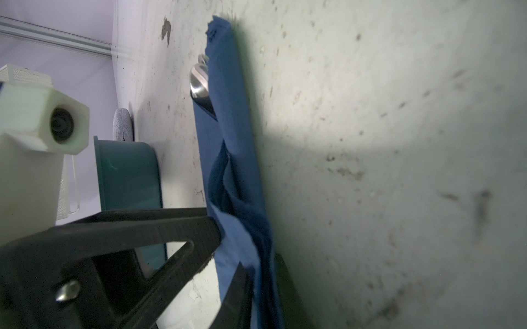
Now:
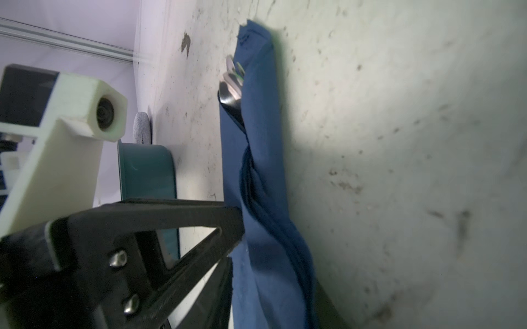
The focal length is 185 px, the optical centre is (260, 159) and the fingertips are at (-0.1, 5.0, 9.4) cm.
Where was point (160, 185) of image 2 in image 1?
[142, 184]
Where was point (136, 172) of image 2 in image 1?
[116, 171]
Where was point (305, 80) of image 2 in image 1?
[296, 58]
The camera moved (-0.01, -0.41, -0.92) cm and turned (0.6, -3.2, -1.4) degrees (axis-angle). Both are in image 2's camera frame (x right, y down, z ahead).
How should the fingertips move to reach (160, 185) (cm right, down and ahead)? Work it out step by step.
In image 1: (142, 184)
Lens distortion: small
Corrected for the turn = (142, 184) rotated by (-0.6, 3.2, 1.4) degrees = (155, 182)
Disparity in x = 155 - 160 = -5 px, too small to triangulate
Depth by eye ≈ 26.1 cm
Right of the camera ≈ -14.2 cm
Down from the camera ≈ 3.4 cm
Offset = (right, down, depth) - fingertips = (-14.2, 3.4, 26.1) - (-0.1, 5.0, 9.4) = (-14.1, -1.6, 16.7) cm
Is that point where the fingertips would close? no
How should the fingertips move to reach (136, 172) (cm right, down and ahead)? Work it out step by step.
In image 1: (116, 171)
Lens distortion: small
Corrected for the turn = (116, 171) rotated by (-0.6, 3.2, 1.4) degrees = (132, 169)
Disparity in x = 132 - 136 = -4 px, too small to triangulate
Depth by eye ≈ 23.9 cm
Right of the camera = (x - centre x) × depth / focal length = (136 - 260) × 23.9 / 185 = -16.0 cm
Down from the camera = (y - centre y) × depth / focal length = (172 - 159) × 23.9 / 185 = 1.7 cm
Offset = (right, down, depth) - fingertips = (-16.0, 1.7, 23.9) - (-0.1, 5.0, 9.4) = (-15.9, -3.3, 14.5) cm
Is that point where the fingertips would close? no
